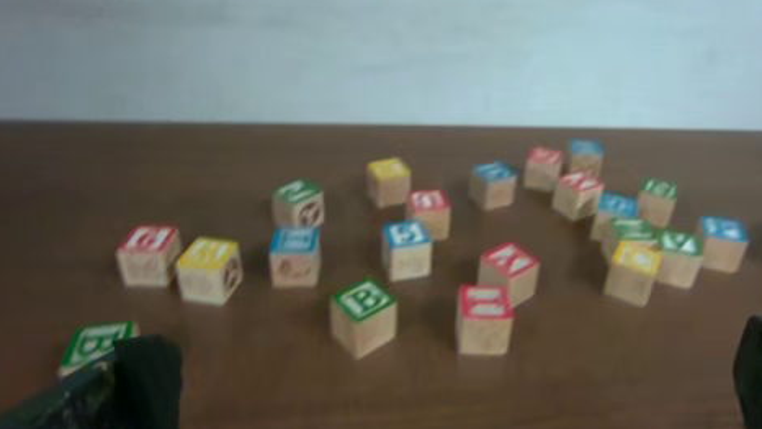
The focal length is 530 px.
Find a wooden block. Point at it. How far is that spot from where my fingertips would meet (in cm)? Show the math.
Where the fingertips would meet: pixel (436, 359), depth: about 9.5 cm
Wooden block: pixel (210, 261), depth: about 35.0 cm
Ahead = object depth - fingertip depth = 35.0 - 9.5 = 25.5 cm
Right of the fingertips: about -15.3 cm
Down from the fingertips: about 2.5 cm
Total distance = sqrt(ahead^2 + right^2 + down^2) = sqrt(25.5^2 + (-15.3)^2 + 2.5^2) = 29.8 cm
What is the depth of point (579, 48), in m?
0.613
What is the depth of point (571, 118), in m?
0.659
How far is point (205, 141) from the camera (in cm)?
56.9
